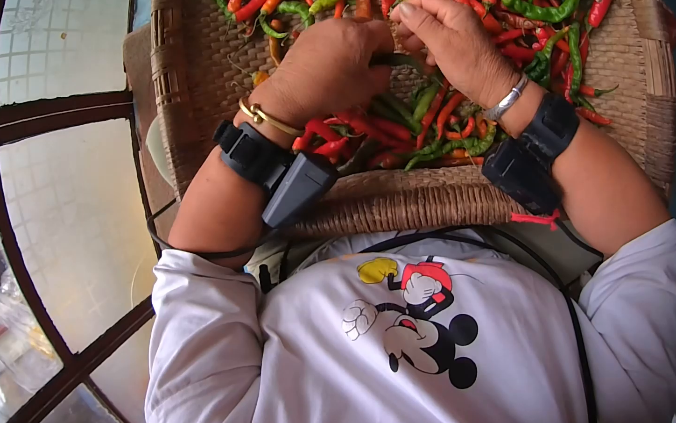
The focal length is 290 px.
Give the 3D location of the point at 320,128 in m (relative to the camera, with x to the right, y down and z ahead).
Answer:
(-0.019, -0.093, 0.314)

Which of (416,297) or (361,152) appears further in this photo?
(361,152)

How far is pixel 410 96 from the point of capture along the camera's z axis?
30.2 centimetres

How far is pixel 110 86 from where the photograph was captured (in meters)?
0.736

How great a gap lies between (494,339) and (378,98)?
26.2 cm

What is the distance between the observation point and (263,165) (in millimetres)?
220

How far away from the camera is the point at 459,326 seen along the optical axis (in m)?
0.182

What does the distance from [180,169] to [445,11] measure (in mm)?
299

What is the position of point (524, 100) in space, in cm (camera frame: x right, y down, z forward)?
(13.9, -7.9, 16.8)

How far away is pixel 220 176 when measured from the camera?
21.5cm

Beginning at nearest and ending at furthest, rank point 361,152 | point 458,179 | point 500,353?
1. point 500,353
2. point 458,179
3. point 361,152

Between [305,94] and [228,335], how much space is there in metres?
0.186

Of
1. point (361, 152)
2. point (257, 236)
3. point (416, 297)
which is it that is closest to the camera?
point (416, 297)

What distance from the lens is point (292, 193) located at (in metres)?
0.222

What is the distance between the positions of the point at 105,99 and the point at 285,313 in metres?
1.122

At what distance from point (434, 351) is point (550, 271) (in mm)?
178

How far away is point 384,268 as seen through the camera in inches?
9.28

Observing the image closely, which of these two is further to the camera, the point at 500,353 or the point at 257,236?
the point at 257,236

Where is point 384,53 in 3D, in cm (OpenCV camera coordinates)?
(4.4, -14.6, 23.8)

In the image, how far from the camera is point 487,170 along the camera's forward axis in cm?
19.1

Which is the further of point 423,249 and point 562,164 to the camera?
point 423,249

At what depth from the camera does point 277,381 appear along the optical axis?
0.160m

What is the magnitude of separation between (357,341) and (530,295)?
0.142 metres
